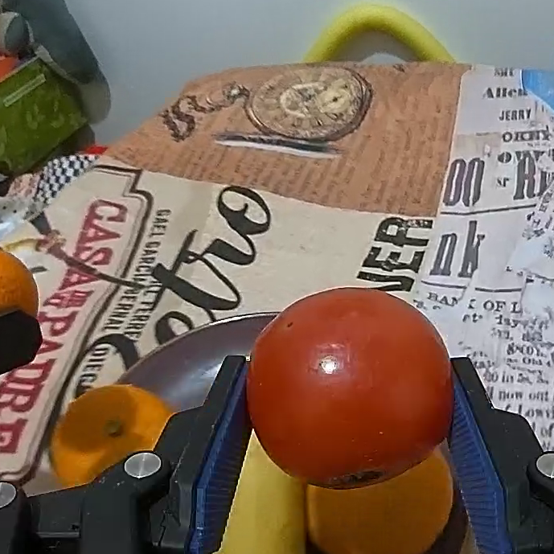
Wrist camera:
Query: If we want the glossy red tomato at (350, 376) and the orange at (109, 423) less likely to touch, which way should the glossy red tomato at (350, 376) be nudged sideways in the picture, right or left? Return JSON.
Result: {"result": "right"}
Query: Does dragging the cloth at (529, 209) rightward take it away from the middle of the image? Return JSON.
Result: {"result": "yes"}
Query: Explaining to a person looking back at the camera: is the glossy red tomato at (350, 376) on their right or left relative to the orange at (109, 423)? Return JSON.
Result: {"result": "left"}
